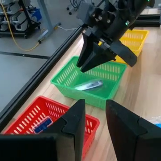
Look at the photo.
Distance from the claw tips to the silvery packet @ x=88, y=85 is estimated at 0.264 metres.
Distance from the claw tips to the red basket @ x=35, y=121 is estimated at 0.240 metres.
